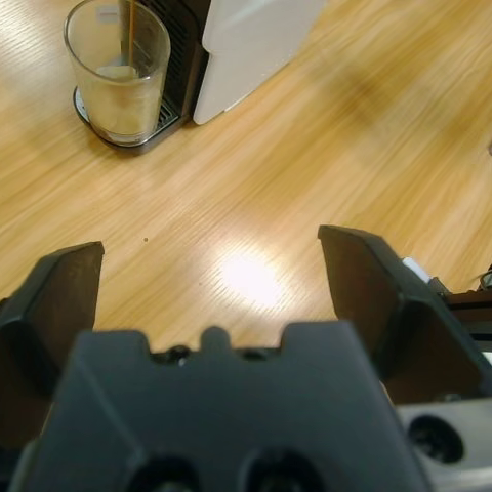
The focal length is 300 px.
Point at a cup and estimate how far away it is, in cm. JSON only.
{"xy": [118, 48], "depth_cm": 25.8}
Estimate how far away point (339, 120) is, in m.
0.384
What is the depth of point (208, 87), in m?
0.276
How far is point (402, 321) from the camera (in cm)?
7.5
